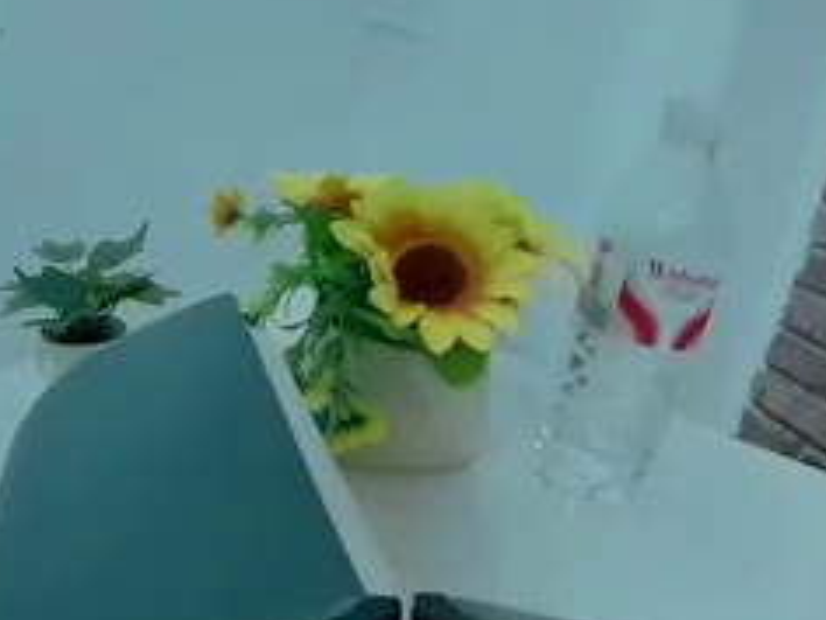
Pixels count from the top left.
Q1. For a two-finger grasp, how wide is the small bottle (centimetres)?
A1. 6.2 cm

Q2. Which one is less deep in the scene, the small bottle or the small potted plant @ column 82, row 281?
A2. the small bottle

